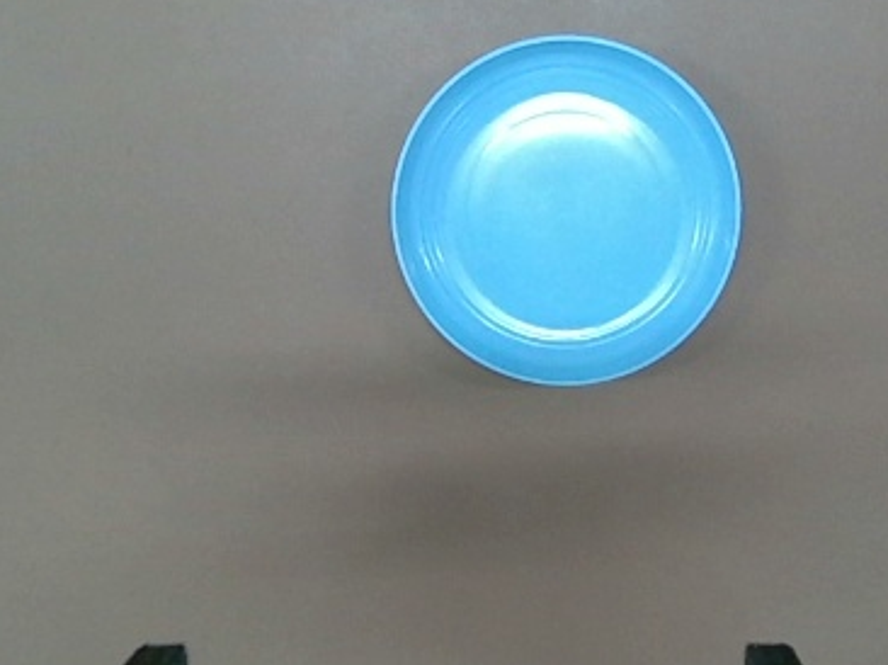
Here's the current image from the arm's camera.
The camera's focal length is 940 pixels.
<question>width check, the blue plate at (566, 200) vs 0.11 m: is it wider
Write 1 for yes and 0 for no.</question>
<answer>1</answer>
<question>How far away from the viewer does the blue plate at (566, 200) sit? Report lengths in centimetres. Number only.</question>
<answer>54.8</answer>
